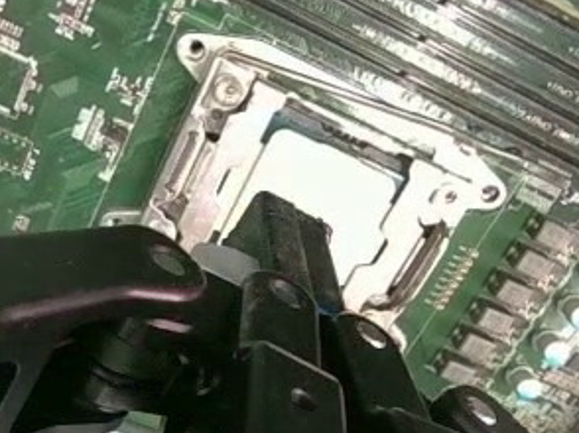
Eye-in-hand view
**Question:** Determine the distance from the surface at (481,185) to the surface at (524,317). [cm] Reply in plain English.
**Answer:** That's roughly 4.9 cm.

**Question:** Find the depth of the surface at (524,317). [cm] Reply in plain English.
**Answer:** The surface at (524,317) sits about 25.3 cm away.

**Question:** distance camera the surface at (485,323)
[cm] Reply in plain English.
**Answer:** About 24.5 cm.

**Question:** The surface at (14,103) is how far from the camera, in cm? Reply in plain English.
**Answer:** Somewhere near 21.6 cm.

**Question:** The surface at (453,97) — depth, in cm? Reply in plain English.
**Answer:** Depth: 22.4 cm.

